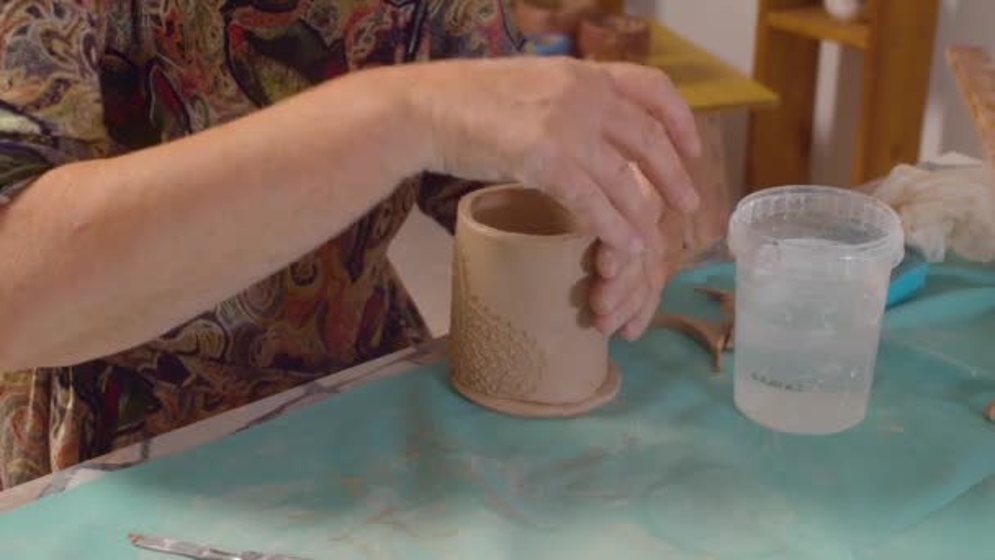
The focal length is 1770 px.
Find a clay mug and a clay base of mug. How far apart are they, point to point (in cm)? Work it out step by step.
Clay mug: pixel (526, 308), depth ~ 102.2 cm
Clay base of mug: pixel (542, 408), depth ~ 104.6 cm
Difference across the image ~ 6.0 cm
Depth difference = 104.6 - 102.2 = 2.4 cm
Straight-line distance = sqrt(difference across the image**2 + depth difference**2) = sqrt(6.0**2 + 2.4**2) = 6.5 cm
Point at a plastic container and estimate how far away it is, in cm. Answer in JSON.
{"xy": [809, 305], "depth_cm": 103.0}
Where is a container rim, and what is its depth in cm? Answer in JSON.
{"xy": [845, 252], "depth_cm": 101.1}
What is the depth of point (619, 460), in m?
1.002
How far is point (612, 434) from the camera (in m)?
1.027
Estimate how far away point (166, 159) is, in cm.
94.1
